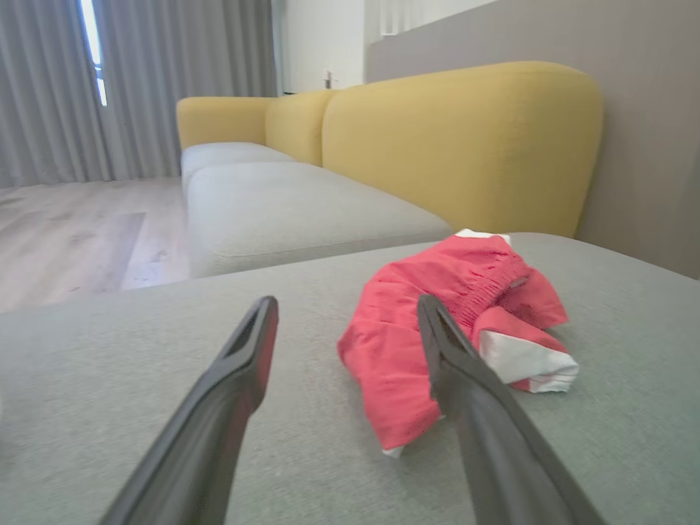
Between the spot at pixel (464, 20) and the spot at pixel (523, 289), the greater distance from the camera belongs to the spot at pixel (464, 20).
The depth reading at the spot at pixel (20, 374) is 10.2 in.
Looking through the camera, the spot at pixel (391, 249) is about 21.0 in away.
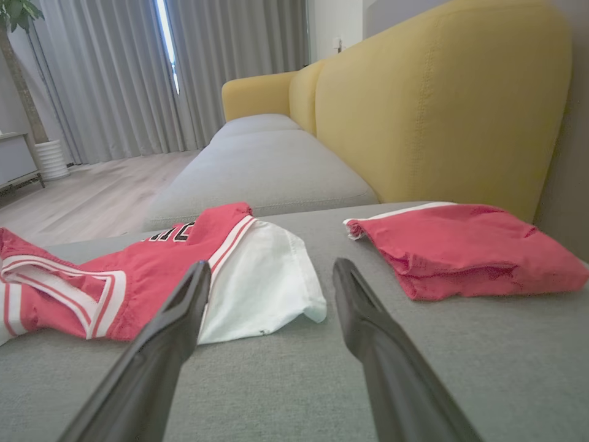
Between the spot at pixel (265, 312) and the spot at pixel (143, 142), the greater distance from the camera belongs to the spot at pixel (143, 142).
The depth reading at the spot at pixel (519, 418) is 7.2 in.
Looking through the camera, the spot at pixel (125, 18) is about 122.3 in away.
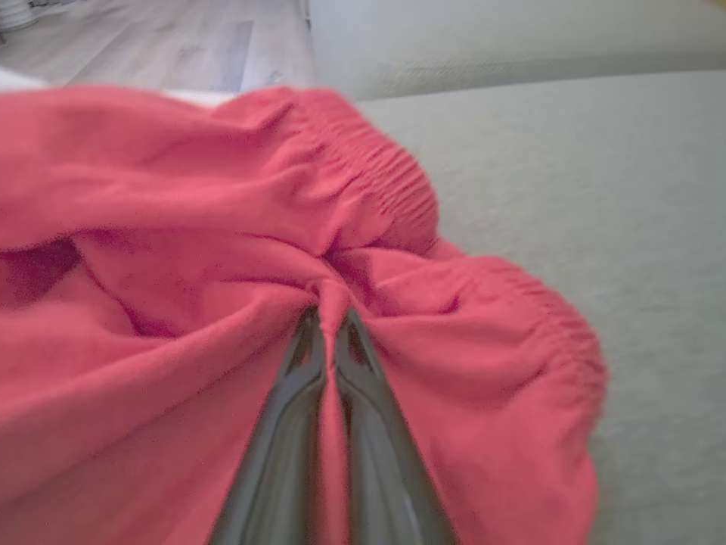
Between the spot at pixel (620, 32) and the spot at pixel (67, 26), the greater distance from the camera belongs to the spot at pixel (67, 26).
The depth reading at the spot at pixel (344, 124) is 4.8 in.
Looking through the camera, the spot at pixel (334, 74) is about 21.0 in away.
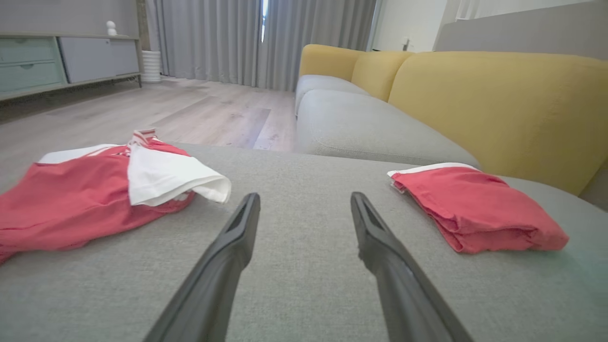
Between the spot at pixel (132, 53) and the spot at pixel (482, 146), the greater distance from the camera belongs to the spot at pixel (132, 53).
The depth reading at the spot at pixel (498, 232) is 10.2 in.
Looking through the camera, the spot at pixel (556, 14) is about 32.7 in away.
